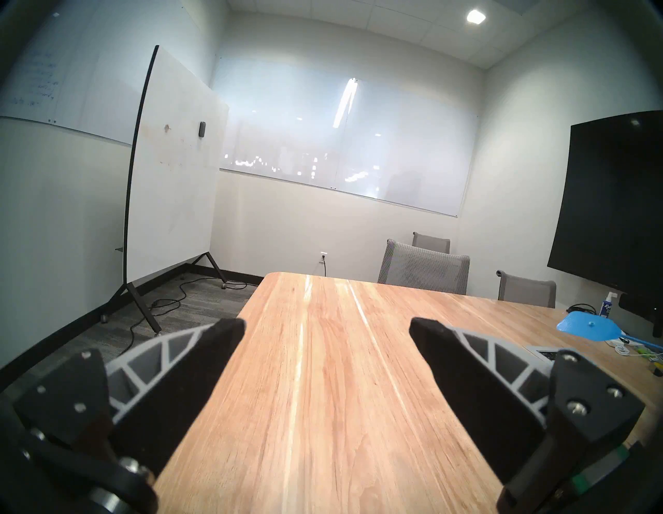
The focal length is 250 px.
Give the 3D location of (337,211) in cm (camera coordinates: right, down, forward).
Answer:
(8.6, -50.8, 285.1)

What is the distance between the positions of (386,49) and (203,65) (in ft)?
6.510

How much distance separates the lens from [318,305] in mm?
704

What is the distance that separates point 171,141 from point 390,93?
2.290 meters

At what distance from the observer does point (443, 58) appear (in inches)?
101.37

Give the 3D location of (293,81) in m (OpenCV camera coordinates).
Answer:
(-0.407, -1.906, 2.573)

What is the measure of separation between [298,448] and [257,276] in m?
2.802

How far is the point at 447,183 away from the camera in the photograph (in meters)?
2.844

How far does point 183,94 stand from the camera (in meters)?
1.597

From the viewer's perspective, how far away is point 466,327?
2.428 ft

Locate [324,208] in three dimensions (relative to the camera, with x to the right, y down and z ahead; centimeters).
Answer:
(-7.0, -53.9, 283.9)

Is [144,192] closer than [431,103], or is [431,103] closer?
[144,192]

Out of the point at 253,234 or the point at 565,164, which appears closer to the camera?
the point at 565,164

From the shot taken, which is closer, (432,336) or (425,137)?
(432,336)

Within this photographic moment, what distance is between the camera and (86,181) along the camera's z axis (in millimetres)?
1252

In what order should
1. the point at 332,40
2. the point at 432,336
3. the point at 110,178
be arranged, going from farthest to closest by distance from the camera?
the point at 332,40, the point at 110,178, the point at 432,336

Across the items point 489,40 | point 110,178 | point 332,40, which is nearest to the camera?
point 110,178

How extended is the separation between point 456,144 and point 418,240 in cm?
121.5

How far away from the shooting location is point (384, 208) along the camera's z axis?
2866mm

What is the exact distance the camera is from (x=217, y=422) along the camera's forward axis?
0.897 feet

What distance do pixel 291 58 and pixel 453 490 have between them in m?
3.394

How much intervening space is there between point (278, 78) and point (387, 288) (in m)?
2.709

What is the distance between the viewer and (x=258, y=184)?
276.4 cm
